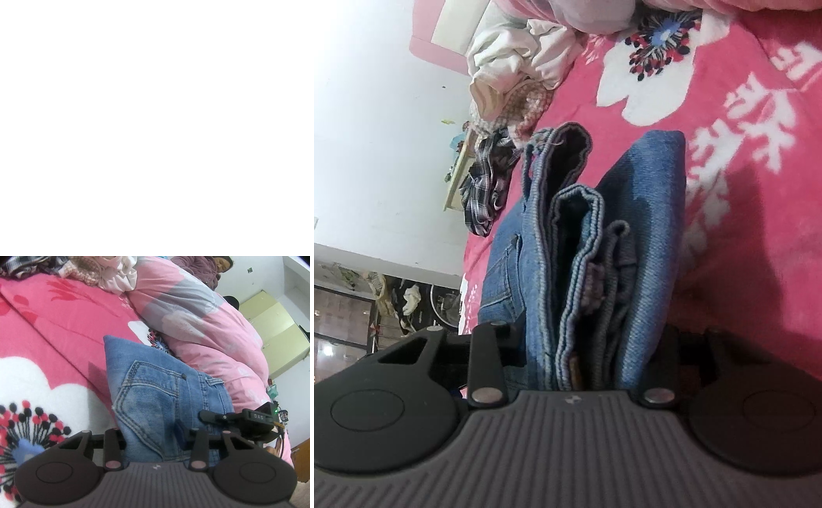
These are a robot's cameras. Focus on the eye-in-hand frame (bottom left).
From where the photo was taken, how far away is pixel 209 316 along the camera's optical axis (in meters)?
0.35

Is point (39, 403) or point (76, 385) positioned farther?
point (76, 385)

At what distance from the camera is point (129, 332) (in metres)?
0.33

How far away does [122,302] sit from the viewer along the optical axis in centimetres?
40.8

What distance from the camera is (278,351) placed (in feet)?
3.73

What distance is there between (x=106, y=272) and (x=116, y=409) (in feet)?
1.45

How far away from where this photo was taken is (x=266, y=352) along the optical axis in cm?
127.3

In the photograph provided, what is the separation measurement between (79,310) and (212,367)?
14.37 inches

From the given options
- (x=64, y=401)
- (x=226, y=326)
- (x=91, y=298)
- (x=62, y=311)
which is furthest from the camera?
(x=226, y=326)

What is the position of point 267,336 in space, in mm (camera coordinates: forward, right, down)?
(1260, 1318, -612)

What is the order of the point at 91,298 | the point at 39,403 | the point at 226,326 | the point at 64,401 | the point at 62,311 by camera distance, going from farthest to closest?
the point at 226,326, the point at 91,298, the point at 62,311, the point at 64,401, the point at 39,403

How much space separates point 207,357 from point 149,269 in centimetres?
34.3

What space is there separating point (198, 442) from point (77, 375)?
174 mm

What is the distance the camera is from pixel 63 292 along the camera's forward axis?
0.735 feet

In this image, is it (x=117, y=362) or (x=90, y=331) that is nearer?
(x=117, y=362)

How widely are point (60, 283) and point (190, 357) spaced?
0.43 m

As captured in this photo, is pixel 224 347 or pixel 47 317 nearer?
pixel 47 317

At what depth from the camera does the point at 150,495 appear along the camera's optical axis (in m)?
0.04

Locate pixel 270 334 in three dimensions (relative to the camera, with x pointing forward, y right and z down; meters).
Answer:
(1.221, 1.354, -0.635)

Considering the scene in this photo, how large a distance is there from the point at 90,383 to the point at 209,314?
35.8 centimetres

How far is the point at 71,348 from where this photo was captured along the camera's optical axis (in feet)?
0.61

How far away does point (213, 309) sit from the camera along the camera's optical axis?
35.1 centimetres

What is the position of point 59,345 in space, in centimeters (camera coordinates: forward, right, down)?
(17.3, -14.3, -6.4)
